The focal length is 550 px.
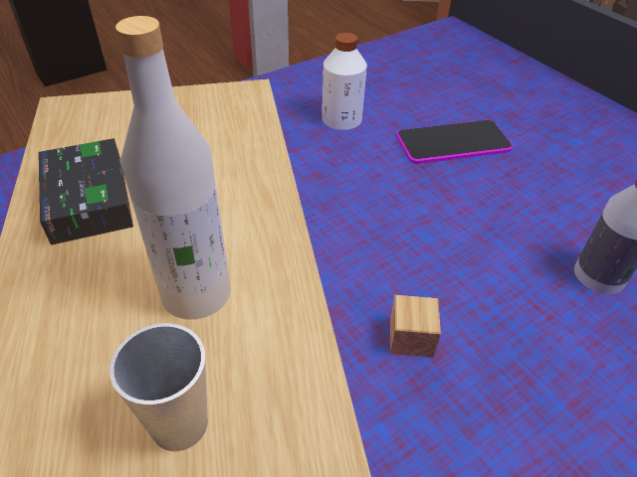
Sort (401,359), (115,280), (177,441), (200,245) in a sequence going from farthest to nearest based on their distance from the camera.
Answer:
1. (115,280)
2. (401,359)
3. (200,245)
4. (177,441)

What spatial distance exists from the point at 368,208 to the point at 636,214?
0.299 m

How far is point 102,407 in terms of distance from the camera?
1.681 ft

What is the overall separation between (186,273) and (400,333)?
0.699ft

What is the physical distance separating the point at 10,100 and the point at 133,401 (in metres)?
2.214

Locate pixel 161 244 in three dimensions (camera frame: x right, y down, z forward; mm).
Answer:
(-142, 6, 504)

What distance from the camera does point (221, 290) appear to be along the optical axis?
22.81 inches

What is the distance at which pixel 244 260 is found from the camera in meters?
0.643

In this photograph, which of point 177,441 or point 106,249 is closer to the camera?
point 177,441

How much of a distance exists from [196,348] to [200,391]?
34mm

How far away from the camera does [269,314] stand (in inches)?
23.25

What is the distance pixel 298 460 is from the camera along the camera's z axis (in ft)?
1.580

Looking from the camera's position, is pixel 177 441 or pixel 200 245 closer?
pixel 177 441

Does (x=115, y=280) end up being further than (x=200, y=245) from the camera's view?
Yes

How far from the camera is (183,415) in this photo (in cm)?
43.5

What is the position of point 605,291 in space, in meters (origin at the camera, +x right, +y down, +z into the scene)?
(0.320, 0.059, 0.618)

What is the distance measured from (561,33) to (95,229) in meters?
0.804

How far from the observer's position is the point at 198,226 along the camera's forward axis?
498 mm

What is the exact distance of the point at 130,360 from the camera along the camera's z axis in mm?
450

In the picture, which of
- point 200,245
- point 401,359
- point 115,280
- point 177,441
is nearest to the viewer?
point 177,441

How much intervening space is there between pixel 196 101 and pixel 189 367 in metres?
0.523

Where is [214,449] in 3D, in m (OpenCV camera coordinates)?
(-0.091, 0.186, 0.487)

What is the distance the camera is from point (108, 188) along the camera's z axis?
0.669 metres
